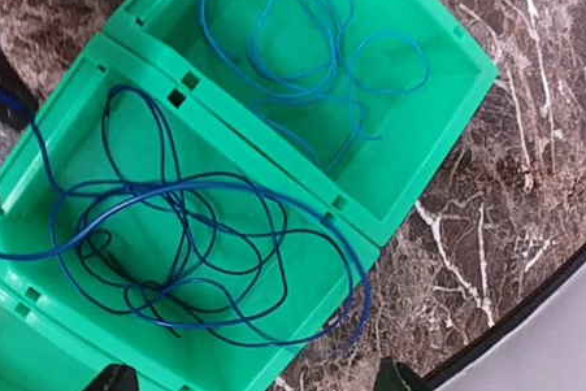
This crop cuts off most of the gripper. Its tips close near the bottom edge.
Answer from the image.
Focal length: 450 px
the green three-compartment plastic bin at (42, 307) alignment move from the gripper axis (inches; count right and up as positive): (-3.9, -2.0)
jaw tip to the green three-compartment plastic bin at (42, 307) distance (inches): 5.2
